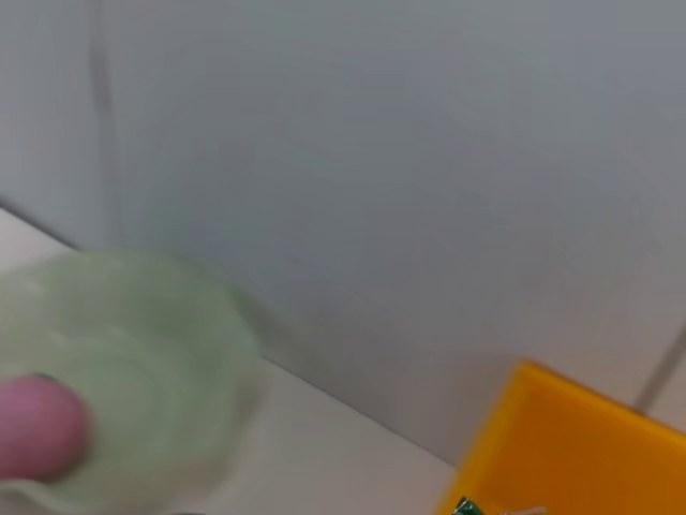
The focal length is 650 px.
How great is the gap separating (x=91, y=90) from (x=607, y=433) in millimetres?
402

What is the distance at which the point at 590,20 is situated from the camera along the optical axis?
0.262 meters

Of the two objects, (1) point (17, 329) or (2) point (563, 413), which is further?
(1) point (17, 329)

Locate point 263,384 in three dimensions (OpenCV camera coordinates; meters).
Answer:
(-0.065, 0.093, 0.481)

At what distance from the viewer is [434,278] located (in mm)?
372

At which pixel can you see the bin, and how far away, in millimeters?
[557, 440], 373 millimeters

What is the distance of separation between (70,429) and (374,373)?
19.1 cm

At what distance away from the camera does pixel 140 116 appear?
44.5 cm

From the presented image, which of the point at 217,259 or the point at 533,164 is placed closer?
the point at 533,164

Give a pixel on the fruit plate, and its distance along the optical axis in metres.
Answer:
[162,366], 0.478 metres

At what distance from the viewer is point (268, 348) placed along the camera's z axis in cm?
49.2

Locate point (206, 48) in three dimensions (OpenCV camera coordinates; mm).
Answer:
(-84, -122, 380)

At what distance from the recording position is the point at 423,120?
32.3cm

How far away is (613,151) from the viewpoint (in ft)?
0.928

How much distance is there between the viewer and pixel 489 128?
1.010ft

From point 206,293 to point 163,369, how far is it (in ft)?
0.211

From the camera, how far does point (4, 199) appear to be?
63.4cm

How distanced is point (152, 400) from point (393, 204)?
0.749ft

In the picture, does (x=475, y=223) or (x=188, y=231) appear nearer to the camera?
(x=475, y=223)
